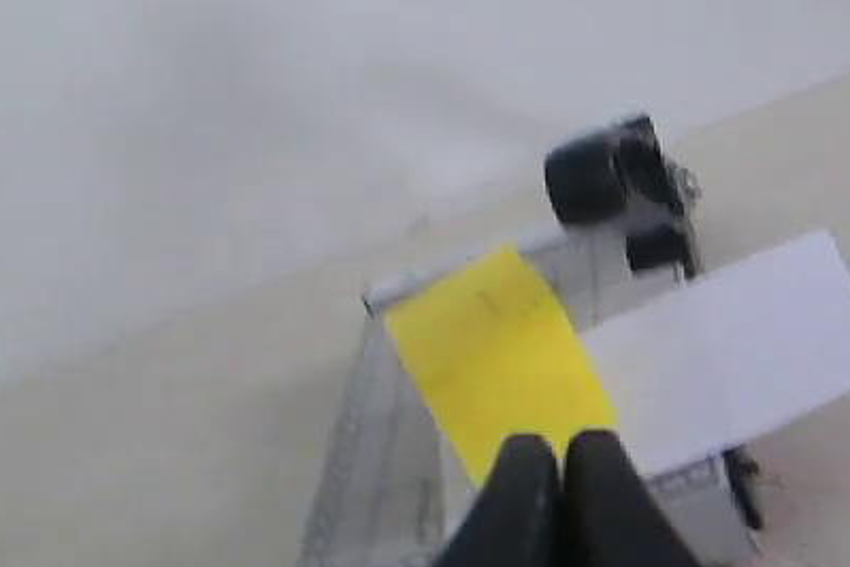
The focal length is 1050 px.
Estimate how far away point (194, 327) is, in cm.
76.3
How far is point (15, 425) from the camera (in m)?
0.750
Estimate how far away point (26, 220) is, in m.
0.747
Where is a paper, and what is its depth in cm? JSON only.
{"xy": [491, 346], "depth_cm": 38.2}
